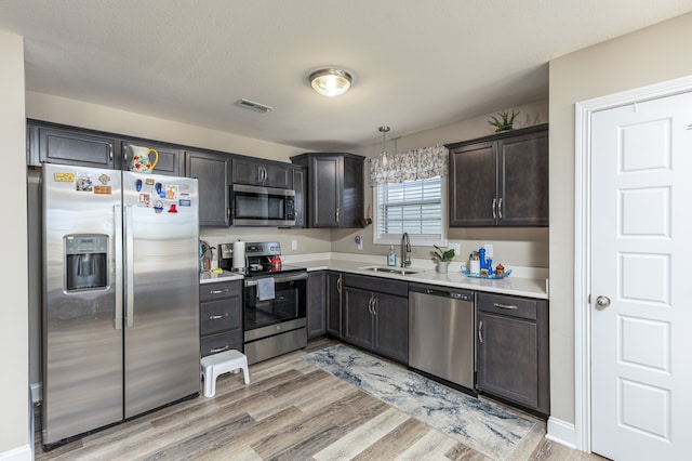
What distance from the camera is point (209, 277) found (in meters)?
3.11

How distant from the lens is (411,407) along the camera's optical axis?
2572mm

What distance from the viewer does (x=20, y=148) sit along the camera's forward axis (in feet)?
6.27

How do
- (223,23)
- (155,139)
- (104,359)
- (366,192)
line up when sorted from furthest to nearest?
(366,192) > (155,139) > (104,359) > (223,23)

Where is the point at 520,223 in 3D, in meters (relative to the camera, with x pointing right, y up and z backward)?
(1.37, 0.06, -2.68)

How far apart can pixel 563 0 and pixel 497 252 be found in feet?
6.75

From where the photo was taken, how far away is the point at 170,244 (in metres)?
2.49

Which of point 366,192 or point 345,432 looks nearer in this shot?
point 345,432

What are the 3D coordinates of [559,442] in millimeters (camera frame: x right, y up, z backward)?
(1343, -1329, -2143)

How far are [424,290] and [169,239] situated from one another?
2.10 metres

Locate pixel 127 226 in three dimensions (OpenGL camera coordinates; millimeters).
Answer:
(-1470, 25, -2287)

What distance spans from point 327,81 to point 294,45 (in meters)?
0.39

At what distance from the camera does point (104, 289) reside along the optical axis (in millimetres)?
2217

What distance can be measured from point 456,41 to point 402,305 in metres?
2.18

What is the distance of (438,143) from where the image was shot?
365 centimetres

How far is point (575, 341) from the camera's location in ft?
6.86

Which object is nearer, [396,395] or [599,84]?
[599,84]

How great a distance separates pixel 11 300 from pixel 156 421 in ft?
3.93

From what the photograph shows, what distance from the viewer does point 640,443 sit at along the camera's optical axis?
1.89m

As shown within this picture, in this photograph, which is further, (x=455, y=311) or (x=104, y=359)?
(x=455, y=311)

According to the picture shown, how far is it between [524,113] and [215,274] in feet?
10.5

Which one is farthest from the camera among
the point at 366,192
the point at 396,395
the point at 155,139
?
the point at 366,192

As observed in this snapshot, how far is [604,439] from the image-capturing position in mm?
2000
